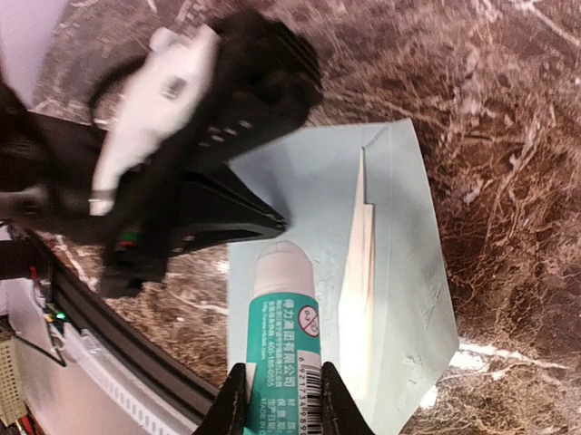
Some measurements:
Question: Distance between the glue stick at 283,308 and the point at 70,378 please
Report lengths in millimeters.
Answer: 464 mm

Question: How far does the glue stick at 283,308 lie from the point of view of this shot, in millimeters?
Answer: 89 mm

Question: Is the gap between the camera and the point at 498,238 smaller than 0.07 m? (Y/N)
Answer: N

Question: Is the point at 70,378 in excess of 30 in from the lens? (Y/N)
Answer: N

